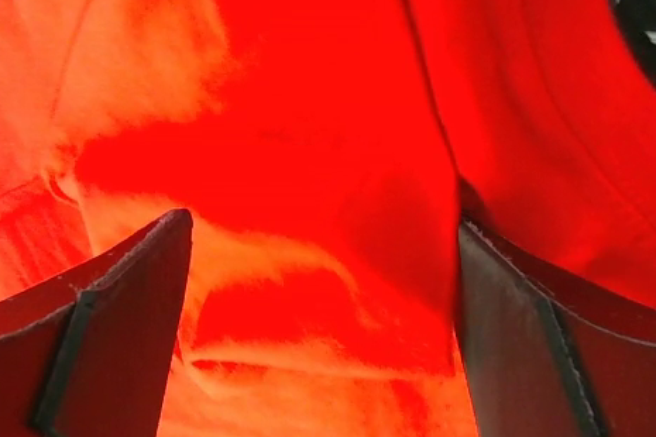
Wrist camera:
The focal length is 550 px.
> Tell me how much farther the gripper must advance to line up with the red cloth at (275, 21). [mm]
38 mm.
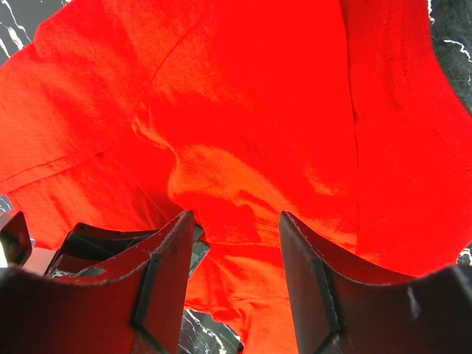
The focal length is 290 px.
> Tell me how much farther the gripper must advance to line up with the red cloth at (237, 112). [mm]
92 mm.
